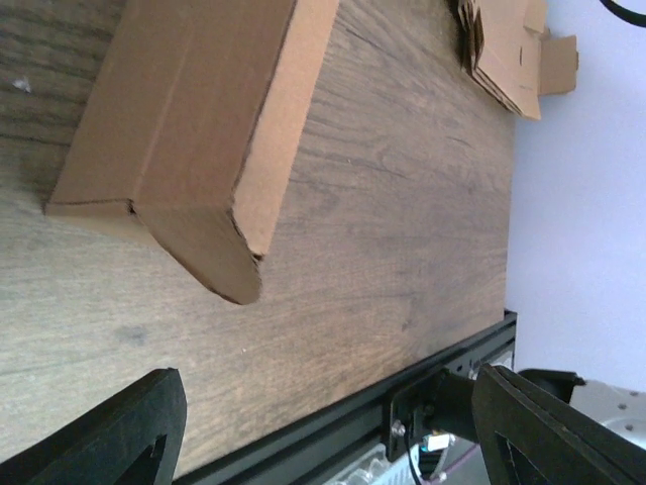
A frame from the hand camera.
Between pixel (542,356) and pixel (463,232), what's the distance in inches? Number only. 13
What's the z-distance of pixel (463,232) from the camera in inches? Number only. 20
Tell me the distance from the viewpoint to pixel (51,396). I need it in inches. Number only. 7
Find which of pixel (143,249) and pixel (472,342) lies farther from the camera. pixel (472,342)
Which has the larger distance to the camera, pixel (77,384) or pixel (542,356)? pixel (542,356)
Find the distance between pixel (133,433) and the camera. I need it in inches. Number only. 3
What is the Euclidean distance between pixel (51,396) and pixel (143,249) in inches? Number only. 3
